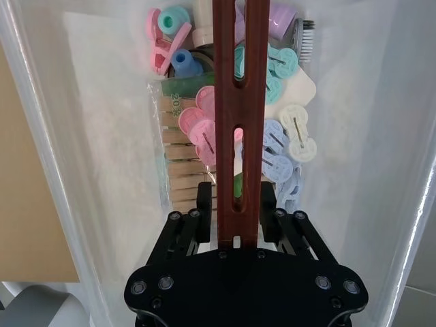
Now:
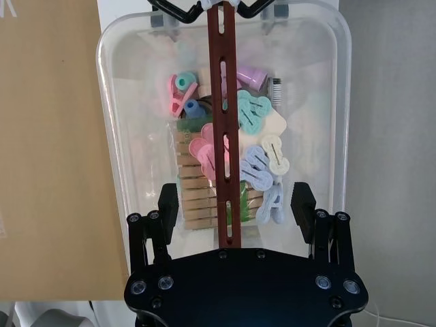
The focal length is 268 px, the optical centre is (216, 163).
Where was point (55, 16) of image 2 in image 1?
out of view
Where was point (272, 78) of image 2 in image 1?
[301, 19]
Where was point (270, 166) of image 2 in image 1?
[289, 149]
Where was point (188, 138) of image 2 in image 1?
[178, 107]
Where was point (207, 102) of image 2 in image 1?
[205, 54]
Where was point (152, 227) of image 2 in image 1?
on the gripper
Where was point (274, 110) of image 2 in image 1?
[300, 69]
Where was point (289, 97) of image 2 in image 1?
[323, 49]
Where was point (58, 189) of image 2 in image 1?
[21, 161]
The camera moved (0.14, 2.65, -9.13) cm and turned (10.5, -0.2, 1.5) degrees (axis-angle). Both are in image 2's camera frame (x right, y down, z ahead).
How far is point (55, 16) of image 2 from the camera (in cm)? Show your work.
Same point in image 1: out of view, so can't triangulate
Depth ~ 38.2 cm
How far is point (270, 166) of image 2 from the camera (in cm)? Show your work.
Same point in image 1: (289, 149)
Lens distortion: small
With the camera's turn undone = (289, 149) rotated by (-10.5, 0.2, -1.5) degrees = (291, 196)
Disparity in y = 196 - 166 = 30 px
Pixels from centre = 196 - 163 = 33 px
Depth = (focal length * move down - pixels from centre * move ahead) / disparity = (268 * 2.65 - 33 * (-9.13)) / 30 = (710.2 - (-301.29)) / 30 = 1011.49 / 30 = 33.7 cm
